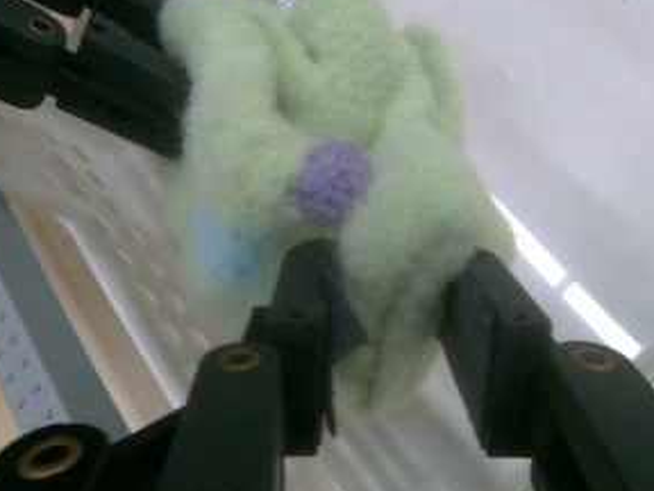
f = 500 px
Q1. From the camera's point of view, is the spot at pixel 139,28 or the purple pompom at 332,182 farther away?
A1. The spot at pixel 139,28 is more distant.

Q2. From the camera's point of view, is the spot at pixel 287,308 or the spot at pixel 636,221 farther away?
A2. The spot at pixel 636,221 is more distant.

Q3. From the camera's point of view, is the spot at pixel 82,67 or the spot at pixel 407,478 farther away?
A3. The spot at pixel 407,478 is more distant.

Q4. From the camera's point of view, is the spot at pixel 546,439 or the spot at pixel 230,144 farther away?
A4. The spot at pixel 230,144 is more distant.

